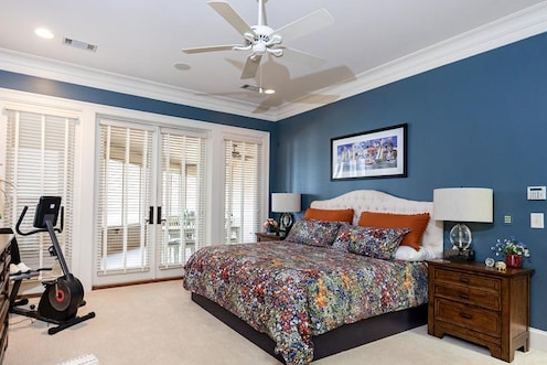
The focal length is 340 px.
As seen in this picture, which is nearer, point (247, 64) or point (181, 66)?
point (247, 64)

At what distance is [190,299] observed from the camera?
13.6 feet

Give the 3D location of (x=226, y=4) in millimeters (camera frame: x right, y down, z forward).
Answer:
(-301, -1111, 2143)

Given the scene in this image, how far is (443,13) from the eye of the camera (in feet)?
10.7

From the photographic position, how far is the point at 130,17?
318cm

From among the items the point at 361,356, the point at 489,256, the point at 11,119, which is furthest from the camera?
the point at 11,119

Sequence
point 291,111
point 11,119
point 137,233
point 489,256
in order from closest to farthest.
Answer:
point 489,256 → point 11,119 → point 137,233 → point 291,111

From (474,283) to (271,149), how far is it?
13.5 feet

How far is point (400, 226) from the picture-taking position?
3857 mm

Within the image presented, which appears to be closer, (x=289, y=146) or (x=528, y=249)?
(x=528, y=249)

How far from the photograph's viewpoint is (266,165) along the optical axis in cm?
629

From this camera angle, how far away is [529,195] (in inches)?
125

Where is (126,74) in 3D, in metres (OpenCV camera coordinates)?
(-2.06, -1.50, 4.61)

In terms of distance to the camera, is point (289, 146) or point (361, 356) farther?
point (289, 146)

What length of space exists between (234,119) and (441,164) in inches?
134

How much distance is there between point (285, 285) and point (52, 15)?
330 centimetres

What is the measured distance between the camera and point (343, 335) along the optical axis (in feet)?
9.33

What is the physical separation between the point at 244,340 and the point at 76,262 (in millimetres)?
2706

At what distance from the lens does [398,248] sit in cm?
361

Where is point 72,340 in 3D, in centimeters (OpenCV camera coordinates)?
(-179, 141, 282)

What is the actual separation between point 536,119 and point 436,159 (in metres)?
0.96

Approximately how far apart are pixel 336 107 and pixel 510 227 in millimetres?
2810

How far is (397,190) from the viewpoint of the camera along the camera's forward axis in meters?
4.33
